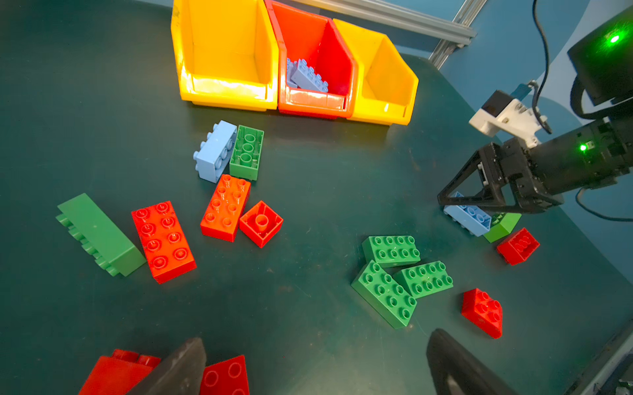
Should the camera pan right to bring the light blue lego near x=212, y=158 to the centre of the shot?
no

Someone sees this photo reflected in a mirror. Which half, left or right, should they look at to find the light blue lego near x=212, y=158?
right

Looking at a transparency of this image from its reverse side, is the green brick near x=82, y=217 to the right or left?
right

